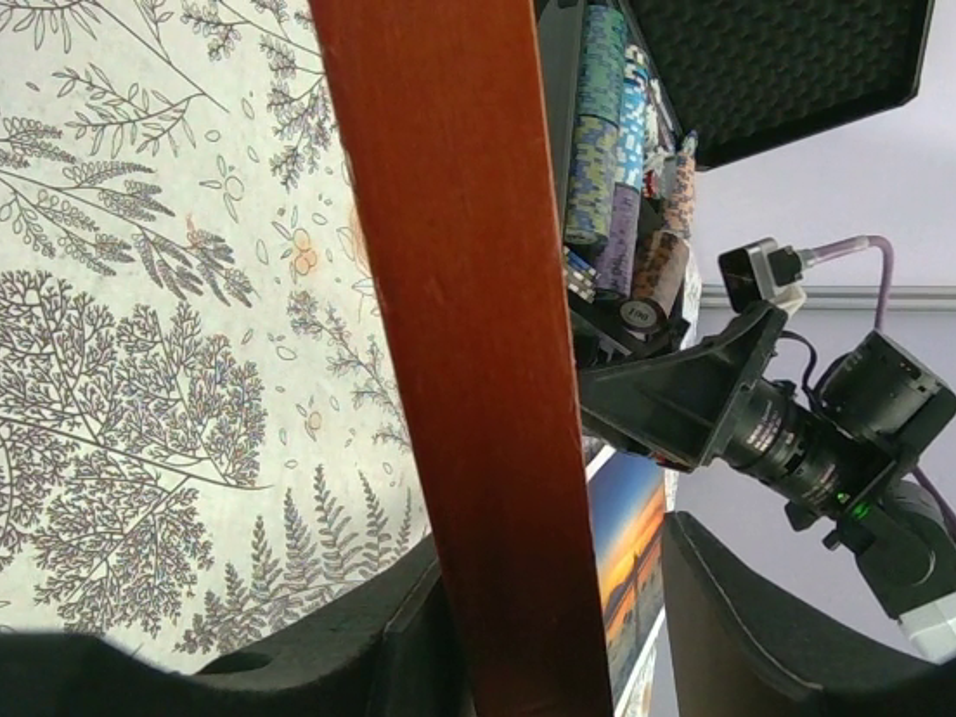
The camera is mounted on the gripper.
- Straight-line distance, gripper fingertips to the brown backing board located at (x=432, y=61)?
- 10 centimeters.
